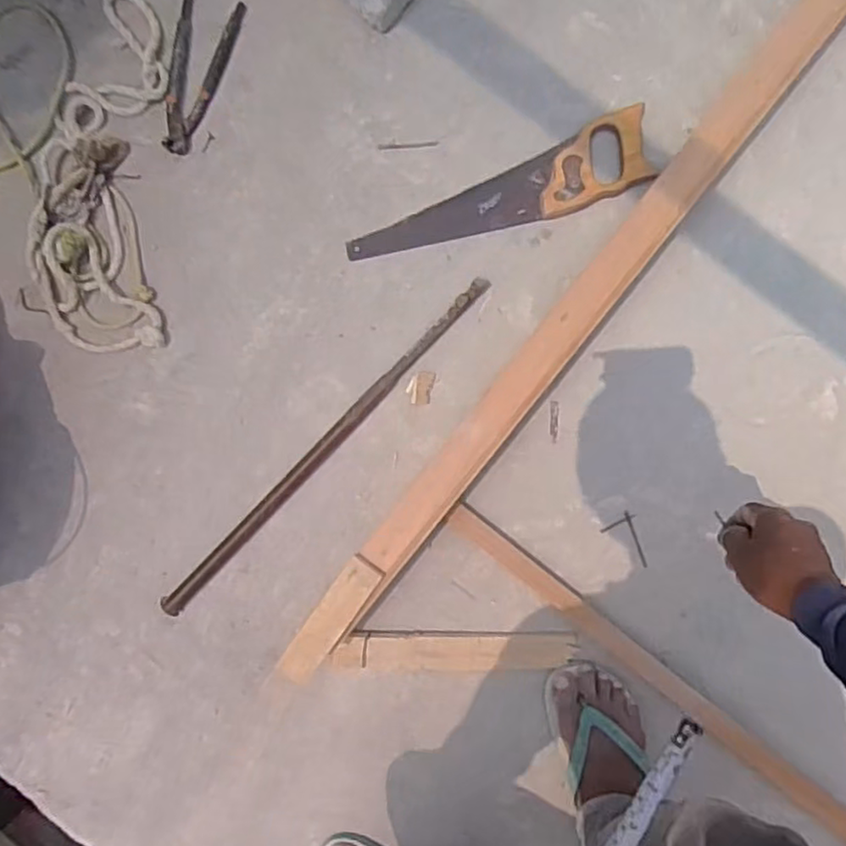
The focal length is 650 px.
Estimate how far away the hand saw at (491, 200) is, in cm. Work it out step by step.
Endpoints: (349, 261), (642, 123)
True size ≈ 41.6 cm
Size in pixels = √((642 - 349)² + (261 - 123)²) = 324 px
Distance = focal length · true size / size in pixels = 650 · 41.6 / 324 = 83.5 cm
